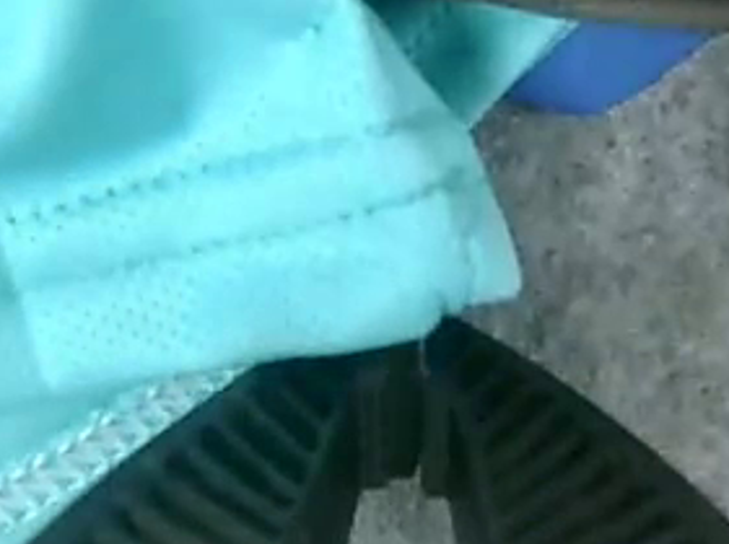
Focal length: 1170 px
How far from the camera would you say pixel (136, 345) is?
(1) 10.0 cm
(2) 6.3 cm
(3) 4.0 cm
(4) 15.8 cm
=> (1) 10.0 cm
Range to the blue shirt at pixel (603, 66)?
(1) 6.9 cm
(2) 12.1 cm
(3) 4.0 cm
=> (2) 12.1 cm
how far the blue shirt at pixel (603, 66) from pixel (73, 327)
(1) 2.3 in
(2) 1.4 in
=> (1) 2.3 in
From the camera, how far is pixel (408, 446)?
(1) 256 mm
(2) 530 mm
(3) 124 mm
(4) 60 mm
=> (3) 124 mm
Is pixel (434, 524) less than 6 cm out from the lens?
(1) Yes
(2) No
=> (2) No
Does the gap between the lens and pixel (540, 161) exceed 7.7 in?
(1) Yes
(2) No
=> (2) No
